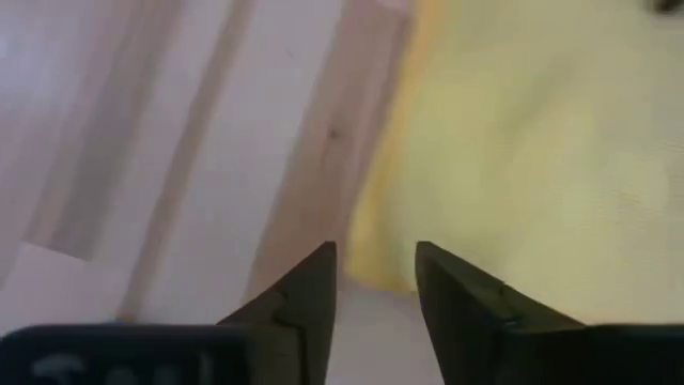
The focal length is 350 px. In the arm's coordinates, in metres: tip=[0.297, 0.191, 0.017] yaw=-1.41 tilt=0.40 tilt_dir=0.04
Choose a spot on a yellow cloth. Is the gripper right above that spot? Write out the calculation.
Yellow cloth: at (526, 175)
Going straight down, the gripper lands at: (365, 242)
Offset right in the image ≈ 0.068 m
Offset up in the image ≈ 0.027 m
Image right, in the arm's axes = (cos(yaw), sin(yaw)) = (cos(-1.41), sin(-1.41)) = (0.160, -0.987)
Image up, in the arm's axes = (-sin(yaw), cos(yaw)) = (0.987, 0.160)
Move = offset right × image right + offset up × image up = 0.068 × (0.160, -0.987) + 0.027 × (0.987, 0.160) = (0.038, -0.063) m
Target = tip + move = (0.297, 0.191) + (0.038, -0.063) = (0.335, 0.128) m
Length of the move = √(0.038² + (-0.063)²) = 0.074 m
Lined up (within 0.02 m)? 0.074 ≥ 0.02, so no
